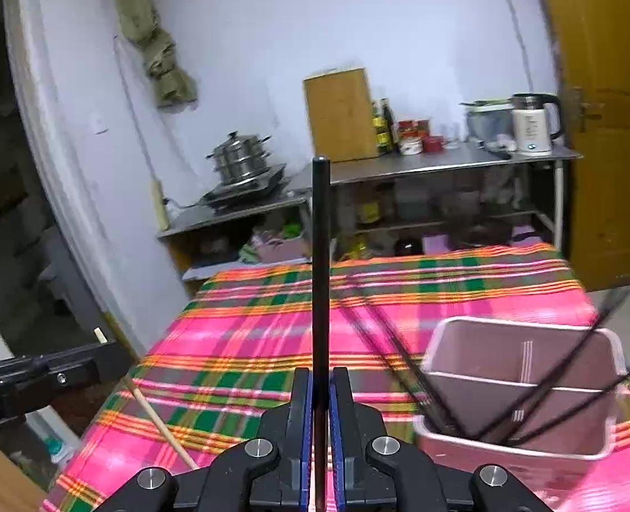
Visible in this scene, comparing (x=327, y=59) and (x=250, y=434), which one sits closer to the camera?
(x=250, y=434)

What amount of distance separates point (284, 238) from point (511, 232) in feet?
3.106

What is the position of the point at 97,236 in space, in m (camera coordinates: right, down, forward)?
(-0.879, -0.102, 1.210)

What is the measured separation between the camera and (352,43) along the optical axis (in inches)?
55.53

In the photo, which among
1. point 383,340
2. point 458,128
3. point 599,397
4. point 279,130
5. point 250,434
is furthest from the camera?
point 279,130

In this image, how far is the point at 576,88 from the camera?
959 mm

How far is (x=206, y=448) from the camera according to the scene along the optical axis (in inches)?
14.10

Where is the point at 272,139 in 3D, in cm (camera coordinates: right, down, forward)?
(-21.5, -59.6, 169.8)

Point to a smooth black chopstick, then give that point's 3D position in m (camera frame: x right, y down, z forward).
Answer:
(320, 274), at (0.002, 0.005, 0.099)

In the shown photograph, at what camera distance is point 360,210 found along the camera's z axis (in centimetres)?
162.1

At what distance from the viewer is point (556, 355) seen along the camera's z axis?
0.710 ft

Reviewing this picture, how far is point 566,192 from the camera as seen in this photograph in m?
1.213

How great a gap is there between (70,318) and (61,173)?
1.912m

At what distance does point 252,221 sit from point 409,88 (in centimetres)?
96.9

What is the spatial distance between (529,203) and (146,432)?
1.711m

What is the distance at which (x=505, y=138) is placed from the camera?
1.245 m

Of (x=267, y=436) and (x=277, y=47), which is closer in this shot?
(x=267, y=436)

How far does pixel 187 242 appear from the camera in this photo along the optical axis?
1.620m

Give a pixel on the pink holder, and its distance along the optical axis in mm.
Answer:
[516,454], 166 mm
